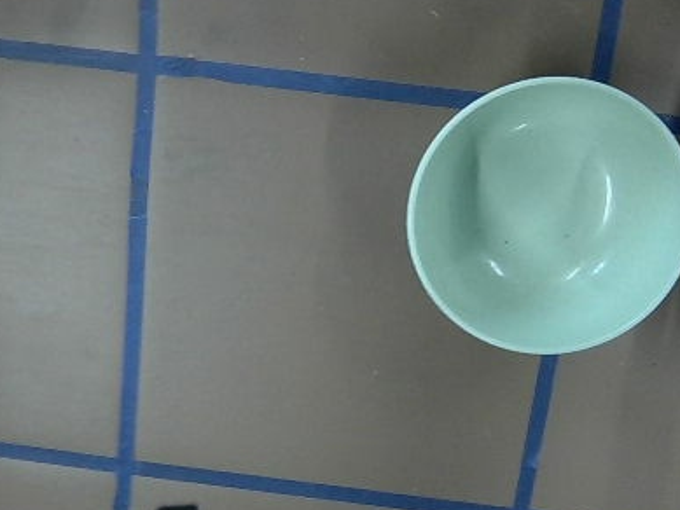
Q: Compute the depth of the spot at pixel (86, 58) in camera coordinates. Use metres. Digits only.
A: 0.438
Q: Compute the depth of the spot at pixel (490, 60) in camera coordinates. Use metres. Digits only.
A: 0.417
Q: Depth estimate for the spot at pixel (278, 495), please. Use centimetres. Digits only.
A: 49.6
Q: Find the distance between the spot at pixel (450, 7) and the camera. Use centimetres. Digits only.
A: 41.2
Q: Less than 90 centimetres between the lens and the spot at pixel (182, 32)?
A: Yes
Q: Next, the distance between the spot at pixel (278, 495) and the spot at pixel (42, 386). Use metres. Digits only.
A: 0.154
